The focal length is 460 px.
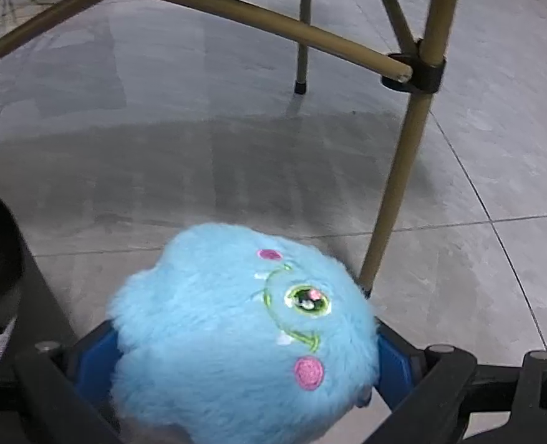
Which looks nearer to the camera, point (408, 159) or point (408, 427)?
point (408, 427)

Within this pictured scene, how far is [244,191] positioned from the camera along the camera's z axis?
2.143ft

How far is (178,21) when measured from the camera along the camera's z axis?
982mm

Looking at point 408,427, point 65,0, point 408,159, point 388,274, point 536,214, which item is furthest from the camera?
point 536,214

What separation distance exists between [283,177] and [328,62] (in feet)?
1.138

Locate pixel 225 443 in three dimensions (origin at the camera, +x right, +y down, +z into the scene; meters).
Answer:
(-0.011, 0.053, 0.102)

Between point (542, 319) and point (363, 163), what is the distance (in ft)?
1.166

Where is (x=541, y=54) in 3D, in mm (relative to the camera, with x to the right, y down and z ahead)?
(729, -444, 1039)

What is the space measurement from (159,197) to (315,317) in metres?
0.550

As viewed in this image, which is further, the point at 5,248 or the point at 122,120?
the point at 122,120

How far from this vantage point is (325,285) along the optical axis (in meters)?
0.128

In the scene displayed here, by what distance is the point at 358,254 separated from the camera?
59.5 centimetres

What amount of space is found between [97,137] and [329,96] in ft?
1.346

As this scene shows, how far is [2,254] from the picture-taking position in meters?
0.331

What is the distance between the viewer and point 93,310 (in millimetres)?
517

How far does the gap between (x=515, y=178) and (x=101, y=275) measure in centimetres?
66.1

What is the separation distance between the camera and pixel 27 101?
2.543ft

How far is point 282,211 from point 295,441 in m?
0.531

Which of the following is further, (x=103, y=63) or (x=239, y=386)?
(x=103, y=63)

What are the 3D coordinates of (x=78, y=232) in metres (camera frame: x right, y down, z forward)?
(-0.263, 0.015, 0.590)

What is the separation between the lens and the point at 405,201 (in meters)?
0.659

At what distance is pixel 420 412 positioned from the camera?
70 mm

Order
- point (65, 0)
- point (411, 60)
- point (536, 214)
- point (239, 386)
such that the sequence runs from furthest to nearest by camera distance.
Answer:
point (536, 214) → point (411, 60) → point (65, 0) → point (239, 386)
